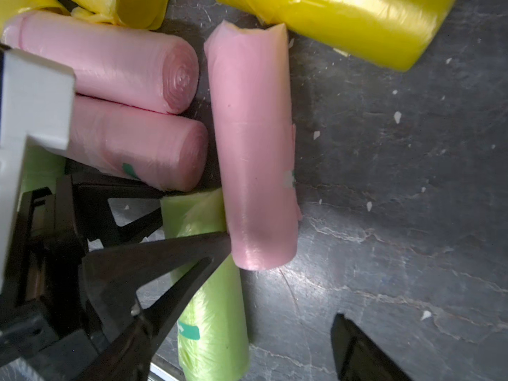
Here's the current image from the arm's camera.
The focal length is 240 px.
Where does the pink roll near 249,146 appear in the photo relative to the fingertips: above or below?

above

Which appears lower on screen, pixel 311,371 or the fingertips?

pixel 311,371

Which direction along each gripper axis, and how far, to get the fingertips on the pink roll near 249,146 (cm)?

right 0.0cm, up 4.8cm, forward 7.6cm

